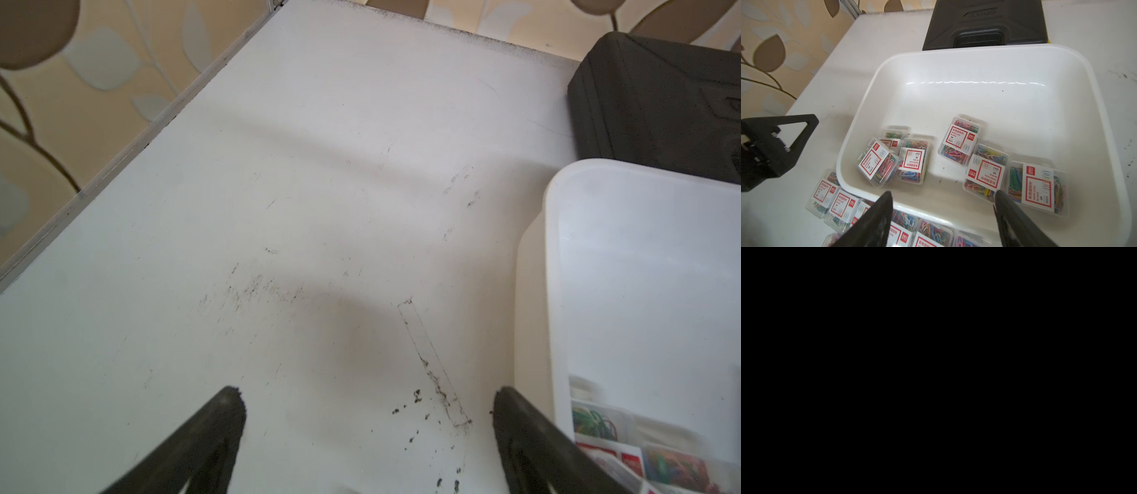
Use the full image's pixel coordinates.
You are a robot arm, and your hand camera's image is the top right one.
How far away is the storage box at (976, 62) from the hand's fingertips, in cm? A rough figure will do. 23 cm
